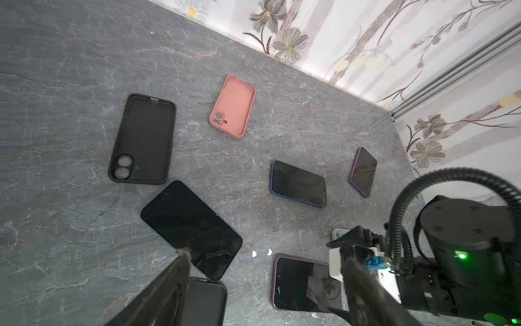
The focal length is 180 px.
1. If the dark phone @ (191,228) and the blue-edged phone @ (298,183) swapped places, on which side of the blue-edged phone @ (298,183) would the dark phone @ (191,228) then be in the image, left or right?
right
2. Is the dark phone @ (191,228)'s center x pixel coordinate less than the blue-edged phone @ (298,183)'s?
yes
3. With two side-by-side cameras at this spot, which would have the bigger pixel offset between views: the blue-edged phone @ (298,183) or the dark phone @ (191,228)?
the dark phone
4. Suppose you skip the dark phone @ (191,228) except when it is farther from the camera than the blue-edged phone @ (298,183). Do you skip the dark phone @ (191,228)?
yes
